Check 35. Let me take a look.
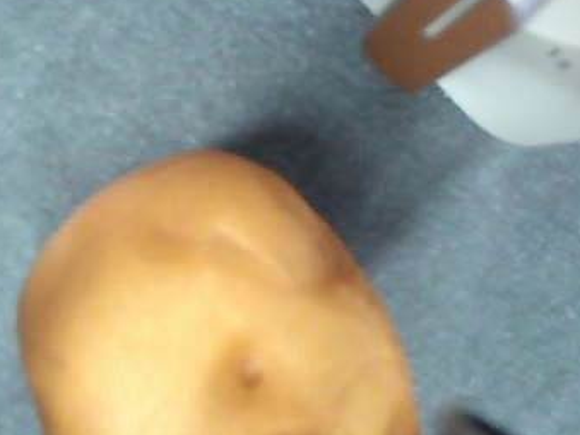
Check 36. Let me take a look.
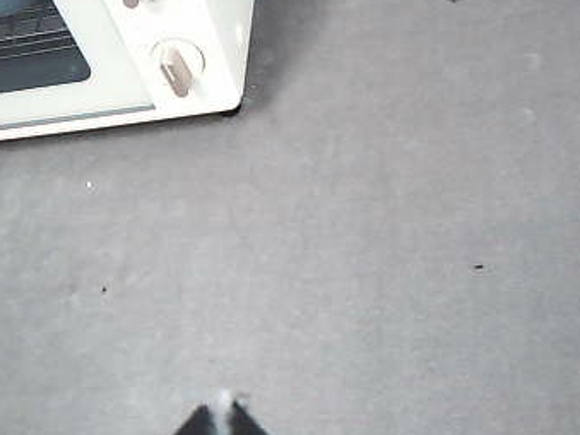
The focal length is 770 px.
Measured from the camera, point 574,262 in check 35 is 18 cm away.
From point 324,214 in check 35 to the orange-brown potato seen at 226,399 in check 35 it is 7 cm.
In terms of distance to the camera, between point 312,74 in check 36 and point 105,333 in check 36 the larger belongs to point 312,74 in check 36.
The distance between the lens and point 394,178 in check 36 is 53 cm.
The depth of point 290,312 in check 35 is 10 cm.
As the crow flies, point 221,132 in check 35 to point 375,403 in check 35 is 7 cm.
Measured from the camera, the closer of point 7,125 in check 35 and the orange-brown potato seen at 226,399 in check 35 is the orange-brown potato seen at 226,399 in check 35.
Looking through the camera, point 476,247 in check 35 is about 17 cm away.
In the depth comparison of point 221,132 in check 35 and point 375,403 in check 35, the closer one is point 375,403 in check 35.
